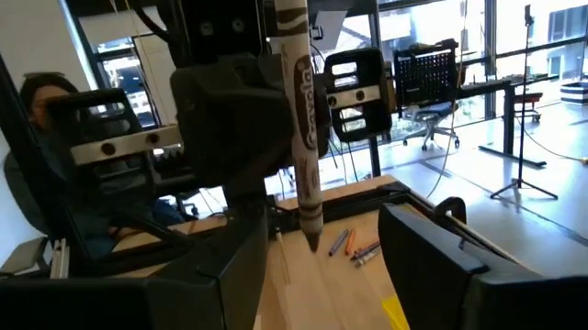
For the grey crayon seen at (301, 137), give the up-or-down offset from the gripper's boresight in the wrist image. 3.1 cm up
Need depth of the grey crayon seen at (301, 137) from the camera. approx. 9.3 cm
Sideways move to line up with the grey crayon seen at (301, 137), please. 1.0 cm to the left
